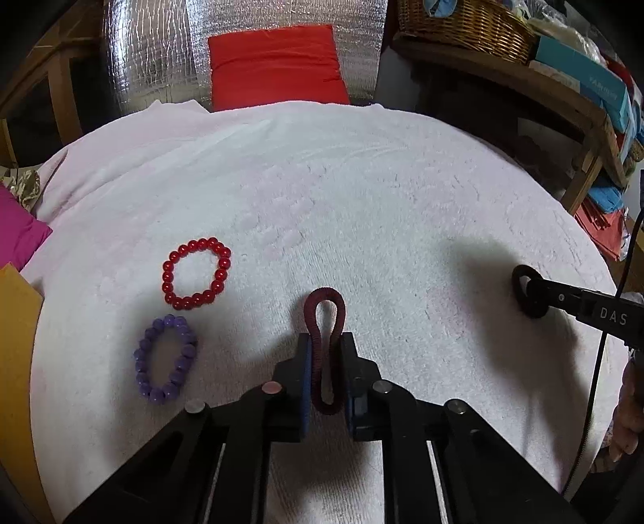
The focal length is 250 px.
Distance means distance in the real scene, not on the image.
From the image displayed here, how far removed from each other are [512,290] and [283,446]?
0.668ft

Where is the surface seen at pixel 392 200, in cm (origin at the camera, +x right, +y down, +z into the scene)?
(6.9, -7.4, 22.4)

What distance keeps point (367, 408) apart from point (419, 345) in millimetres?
76

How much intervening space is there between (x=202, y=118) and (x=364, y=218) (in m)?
0.415

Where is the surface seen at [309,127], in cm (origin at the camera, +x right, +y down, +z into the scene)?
(-2.0, -25.0, 36.2)

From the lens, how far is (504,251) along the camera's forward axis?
192 mm

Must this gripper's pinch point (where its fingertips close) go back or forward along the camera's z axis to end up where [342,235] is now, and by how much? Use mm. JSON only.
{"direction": "forward", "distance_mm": 59}

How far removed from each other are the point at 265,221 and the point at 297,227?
0.029 meters

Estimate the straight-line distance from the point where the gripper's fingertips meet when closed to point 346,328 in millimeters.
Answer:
19

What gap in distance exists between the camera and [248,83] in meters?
0.502

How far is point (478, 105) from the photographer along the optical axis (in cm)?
61.9

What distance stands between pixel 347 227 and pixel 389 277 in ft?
0.185

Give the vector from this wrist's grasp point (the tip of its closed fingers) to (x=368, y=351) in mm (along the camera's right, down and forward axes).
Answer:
(27, 7, 2)

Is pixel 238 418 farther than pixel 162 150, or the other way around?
pixel 162 150

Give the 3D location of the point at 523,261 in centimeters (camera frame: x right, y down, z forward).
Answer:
(20.3, -1.5, 18.7)

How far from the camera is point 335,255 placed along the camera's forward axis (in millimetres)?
177

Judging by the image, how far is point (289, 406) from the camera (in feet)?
0.237

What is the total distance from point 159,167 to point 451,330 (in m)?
0.414

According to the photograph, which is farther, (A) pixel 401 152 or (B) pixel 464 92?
(B) pixel 464 92

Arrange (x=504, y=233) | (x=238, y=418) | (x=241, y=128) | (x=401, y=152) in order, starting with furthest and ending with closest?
(x=241, y=128), (x=401, y=152), (x=504, y=233), (x=238, y=418)

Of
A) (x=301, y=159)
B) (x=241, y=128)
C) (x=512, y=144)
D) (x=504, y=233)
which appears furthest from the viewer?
(x=512, y=144)

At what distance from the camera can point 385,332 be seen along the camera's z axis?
0.140 meters

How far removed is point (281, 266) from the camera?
0.560ft

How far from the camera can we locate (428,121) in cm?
48.8

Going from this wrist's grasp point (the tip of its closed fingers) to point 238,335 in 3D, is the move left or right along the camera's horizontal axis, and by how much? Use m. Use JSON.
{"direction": "left", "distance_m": 0.050}

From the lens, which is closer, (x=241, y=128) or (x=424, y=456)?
(x=424, y=456)

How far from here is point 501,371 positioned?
0.399 ft
